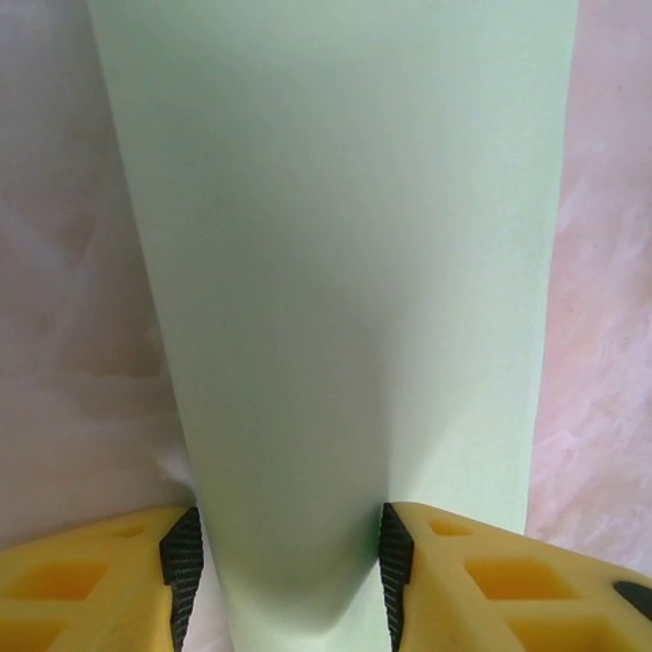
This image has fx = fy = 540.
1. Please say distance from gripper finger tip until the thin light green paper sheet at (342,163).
Something like 6.2 centimeters.
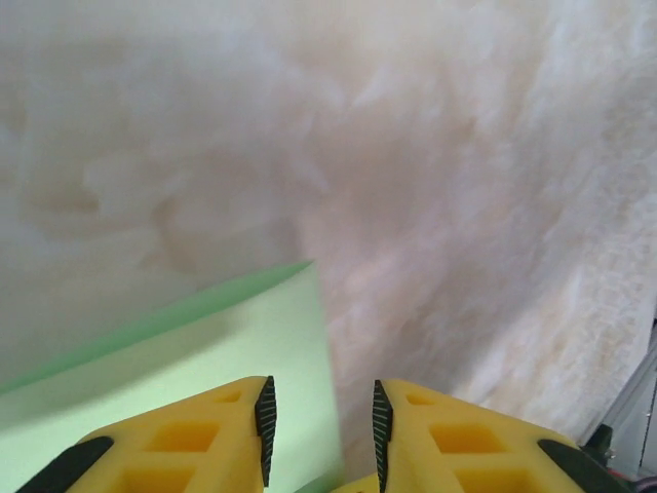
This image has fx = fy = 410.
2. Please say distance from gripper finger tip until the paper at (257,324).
Something like 4.3 centimeters.
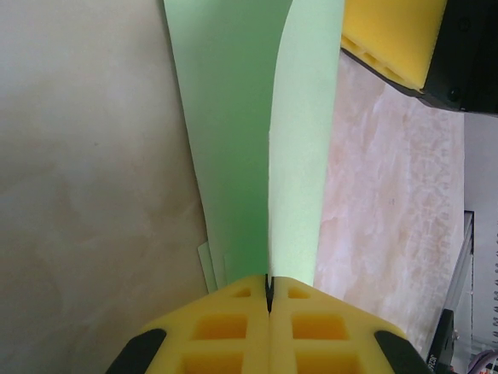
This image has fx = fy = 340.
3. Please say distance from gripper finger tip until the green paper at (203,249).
Something like 2.3 centimeters.
